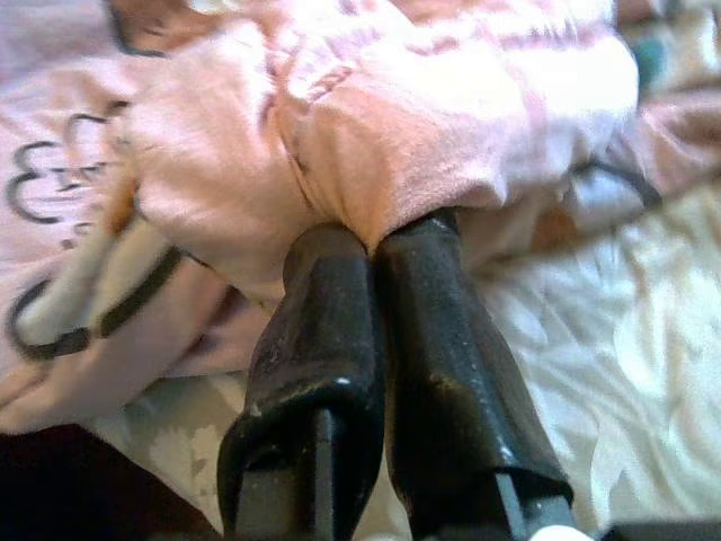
Point (247, 108) has a depth from the camera of 3.9 inches.
The actual distance between point (599, 312) and point (540, 370) is close to 1.7 inches.
Along the camera's viewing axis, point (577, 406) is 7.8 inches out.
Looking through the camera, point (60, 384) is about 6.8 inches away.
Seen from the camera, point (599, 312) lies at a depth of 8.5 inches.
